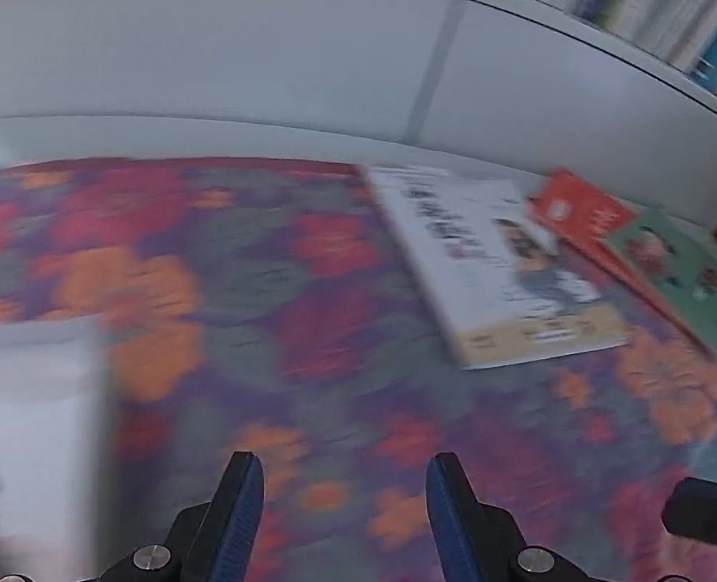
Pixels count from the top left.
Tell me how far into the scene the point at <407, 300> sits, measured from the camera.

33.2 cm

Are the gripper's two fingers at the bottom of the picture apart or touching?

Apart

Based on this photo, what's the distance between the flowered cloth at <264, 317> and the point at <250, 508>?

19.9 cm

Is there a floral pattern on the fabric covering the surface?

Yes, the fabric has a floral pattern.

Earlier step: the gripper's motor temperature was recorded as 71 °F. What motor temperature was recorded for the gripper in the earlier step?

The recorded motor temperature was 71 °F.

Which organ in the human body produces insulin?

The pancreas

Report the depth value at the flowered cloth at <264, 317>.

29.2 cm

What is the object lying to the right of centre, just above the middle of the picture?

It is a book with a mostly white illustrated cover.

Checking: how far is the point at <250, 508> from my camera right now?

9.9 cm

